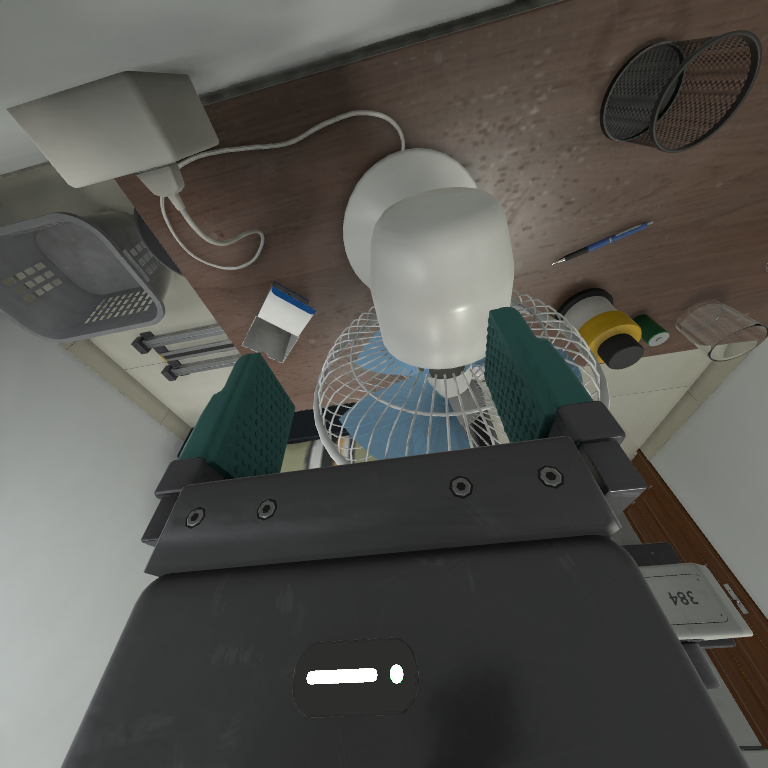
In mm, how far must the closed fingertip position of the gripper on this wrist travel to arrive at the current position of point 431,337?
76

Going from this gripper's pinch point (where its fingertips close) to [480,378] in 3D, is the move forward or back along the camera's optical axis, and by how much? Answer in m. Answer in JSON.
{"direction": "forward", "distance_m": 0.397}

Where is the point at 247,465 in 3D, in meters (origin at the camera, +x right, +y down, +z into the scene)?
(-0.048, 0.029, 0.103)

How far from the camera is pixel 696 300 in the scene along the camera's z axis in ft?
1.784

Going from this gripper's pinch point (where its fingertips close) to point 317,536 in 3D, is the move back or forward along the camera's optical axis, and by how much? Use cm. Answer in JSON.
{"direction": "back", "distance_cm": 7.2}

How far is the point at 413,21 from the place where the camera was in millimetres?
258

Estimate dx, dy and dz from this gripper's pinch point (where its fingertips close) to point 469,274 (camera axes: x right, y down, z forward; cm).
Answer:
(5.2, -5.5, 3.7)

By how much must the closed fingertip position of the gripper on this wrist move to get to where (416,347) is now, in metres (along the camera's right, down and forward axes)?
(0.026, -0.017, 0.075)

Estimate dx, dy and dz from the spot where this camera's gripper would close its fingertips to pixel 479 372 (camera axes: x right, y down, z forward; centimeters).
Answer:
(17.4, -1.2, 38.7)

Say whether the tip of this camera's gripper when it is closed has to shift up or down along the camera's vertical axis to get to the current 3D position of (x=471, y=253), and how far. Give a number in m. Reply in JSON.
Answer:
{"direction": "up", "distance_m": 0.065}

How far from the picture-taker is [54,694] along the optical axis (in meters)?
1.145

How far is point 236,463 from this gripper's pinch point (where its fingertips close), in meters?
0.068

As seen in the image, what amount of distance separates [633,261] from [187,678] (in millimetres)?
678

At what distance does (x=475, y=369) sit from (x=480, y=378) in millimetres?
22

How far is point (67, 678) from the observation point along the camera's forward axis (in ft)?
3.903

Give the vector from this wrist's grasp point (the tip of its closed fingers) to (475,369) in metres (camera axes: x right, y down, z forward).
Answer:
(0.167, -0.017, 0.388)

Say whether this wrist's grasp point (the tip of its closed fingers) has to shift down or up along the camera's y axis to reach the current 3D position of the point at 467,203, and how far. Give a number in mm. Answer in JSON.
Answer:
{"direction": "up", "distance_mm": 95}

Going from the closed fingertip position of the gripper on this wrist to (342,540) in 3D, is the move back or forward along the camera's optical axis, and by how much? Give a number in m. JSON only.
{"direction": "back", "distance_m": 0.074}
